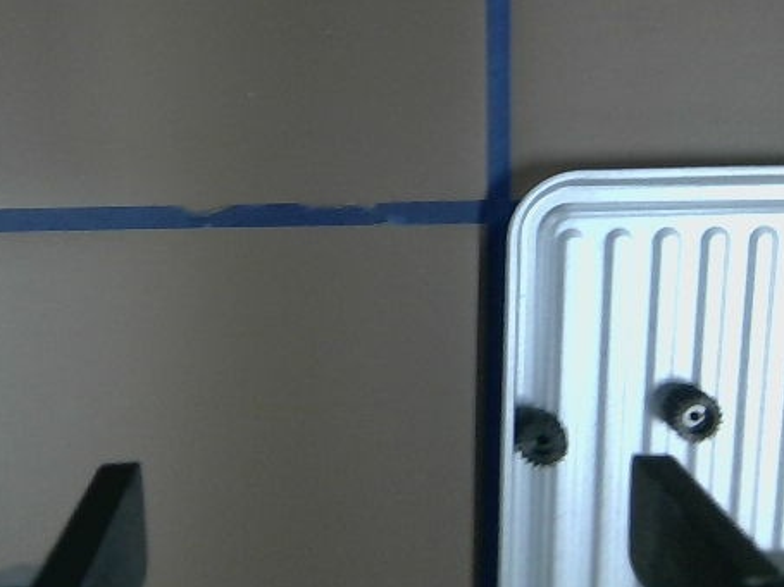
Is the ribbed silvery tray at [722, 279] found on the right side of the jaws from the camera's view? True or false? True
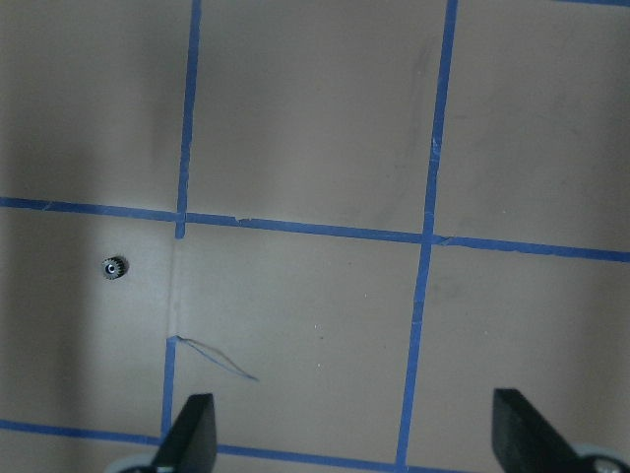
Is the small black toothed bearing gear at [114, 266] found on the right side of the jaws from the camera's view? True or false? False
